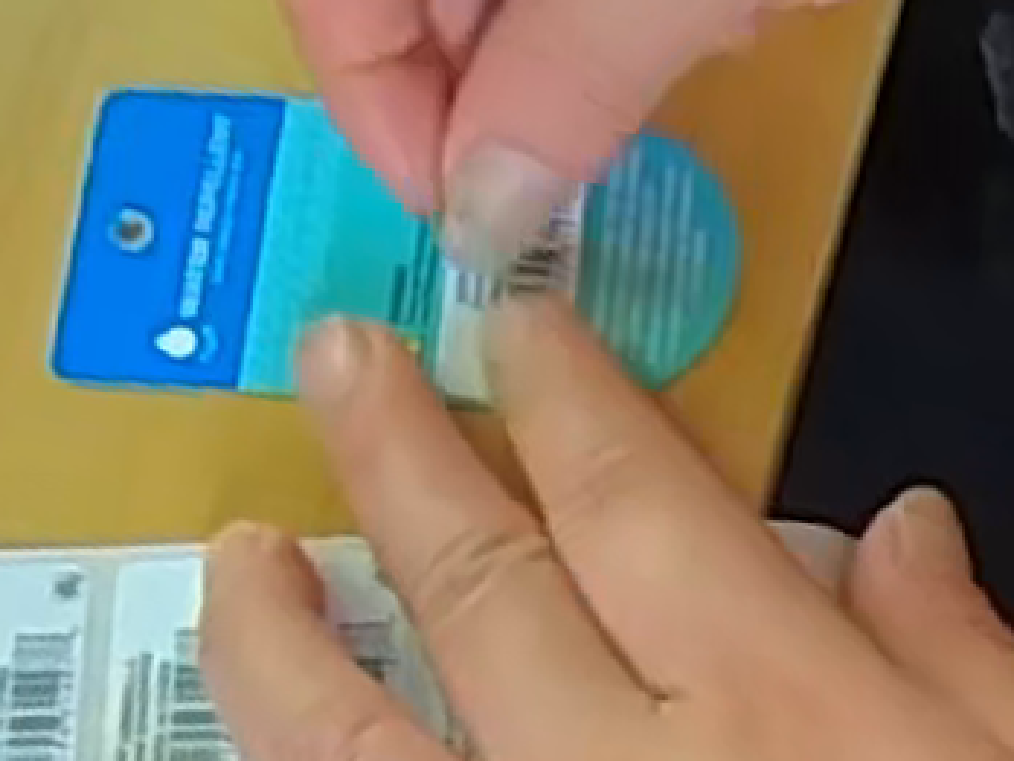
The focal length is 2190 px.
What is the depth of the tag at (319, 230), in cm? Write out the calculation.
Edge pixels: (72, 234), (742, 269)
Physical span ~ 9.6 cm
Span in the image = sqrt((742 - 72)**2 + (269 - 234)**2) = 671 px
Distance = focal length * physical span / span in the image = 2190 * 9.6 / 671 = 31.3 cm
